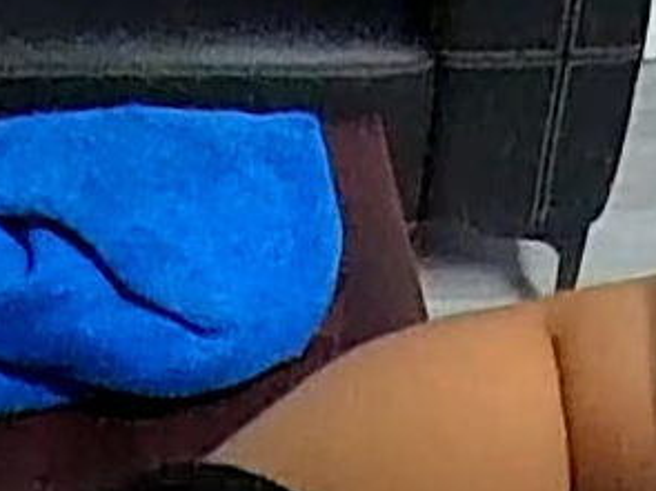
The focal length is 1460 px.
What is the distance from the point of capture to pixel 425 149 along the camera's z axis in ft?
5.00

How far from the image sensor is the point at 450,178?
1580 millimetres

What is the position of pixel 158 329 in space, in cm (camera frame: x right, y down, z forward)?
(-5.3, 2.7, 45.6)

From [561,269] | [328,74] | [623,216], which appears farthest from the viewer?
[623,216]

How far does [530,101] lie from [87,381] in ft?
3.64

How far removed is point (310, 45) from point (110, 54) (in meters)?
0.21

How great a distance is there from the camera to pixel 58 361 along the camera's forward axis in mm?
449

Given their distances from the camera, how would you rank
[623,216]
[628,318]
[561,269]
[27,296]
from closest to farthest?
1. [628,318]
2. [27,296]
3. [561,269]
4. [623,216]

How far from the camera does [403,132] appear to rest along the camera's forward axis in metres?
1.50

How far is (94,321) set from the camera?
45.0cm

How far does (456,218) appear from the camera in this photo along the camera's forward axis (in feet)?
5.42

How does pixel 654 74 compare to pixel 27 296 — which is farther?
pixel 654 74

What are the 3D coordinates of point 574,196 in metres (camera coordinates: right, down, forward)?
(0.281, -0.055, 1.696)

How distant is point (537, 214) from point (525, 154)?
13.2 cm

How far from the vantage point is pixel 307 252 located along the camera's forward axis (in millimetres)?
487

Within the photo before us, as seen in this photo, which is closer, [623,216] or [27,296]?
[27,296]

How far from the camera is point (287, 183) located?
0.49 meters

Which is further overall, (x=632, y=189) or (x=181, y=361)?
(x=632, y=189)

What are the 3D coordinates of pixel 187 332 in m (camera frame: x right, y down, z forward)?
(-0.044, 0.027, 0.460)

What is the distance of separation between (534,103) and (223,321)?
42.90 inches

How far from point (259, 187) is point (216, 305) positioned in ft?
0.14

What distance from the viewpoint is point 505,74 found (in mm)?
1479

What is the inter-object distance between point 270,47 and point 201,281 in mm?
1029
